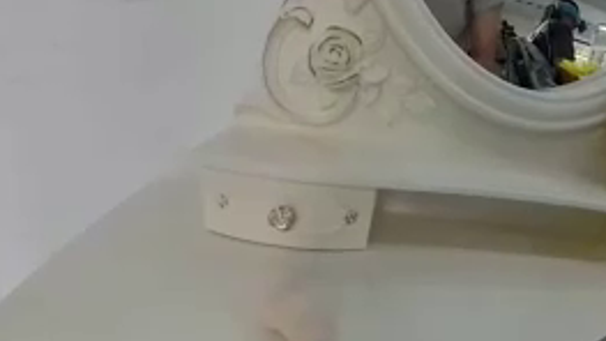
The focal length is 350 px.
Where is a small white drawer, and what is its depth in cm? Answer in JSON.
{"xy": [259, 210], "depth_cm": 32.9}
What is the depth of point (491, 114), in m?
0.40
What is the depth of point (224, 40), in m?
0.45
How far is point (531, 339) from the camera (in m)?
0.26
